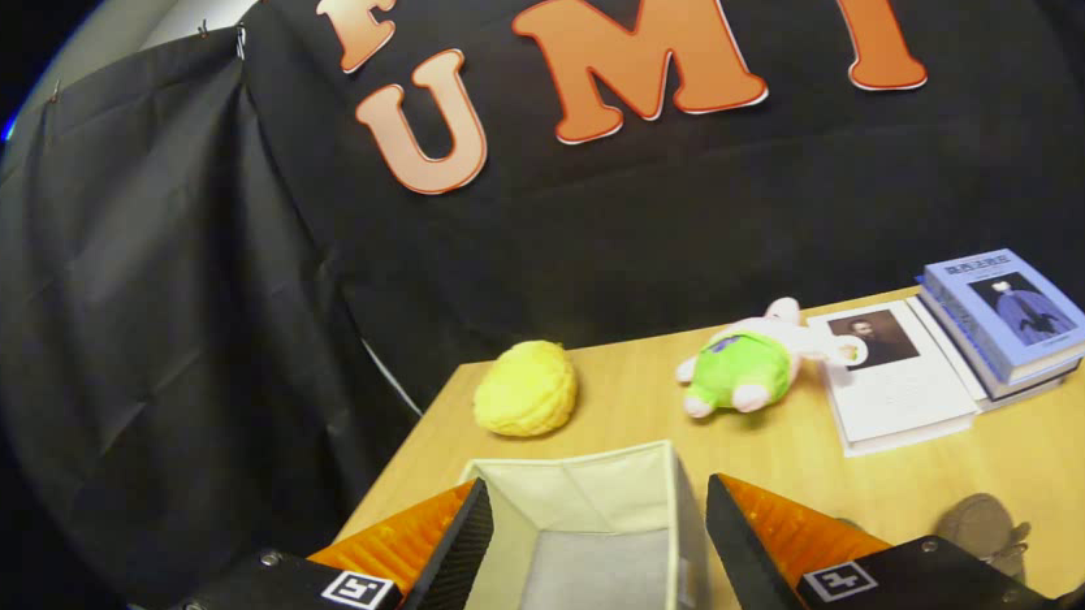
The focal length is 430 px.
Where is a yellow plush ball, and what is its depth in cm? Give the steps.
Location: (527, 386)
Edges: (476, 388), (578, 388)
Span in pixels = 578 - 476 = 102 px
Physical span: about 15.1 cm
Depth = focal length * physical span / span in pixels = 430 * 15.1 / 102 = 63.7 cm
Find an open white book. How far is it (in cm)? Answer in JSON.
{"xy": [897, 375], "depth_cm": 42.2}
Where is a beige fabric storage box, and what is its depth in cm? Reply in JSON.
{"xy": [649, 488], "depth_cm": 32.8}
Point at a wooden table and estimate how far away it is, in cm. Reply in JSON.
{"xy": [921, 472], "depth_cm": 31.8}
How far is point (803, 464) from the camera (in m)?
0.406
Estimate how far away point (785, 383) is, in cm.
46.3
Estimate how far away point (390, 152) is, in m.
0.795
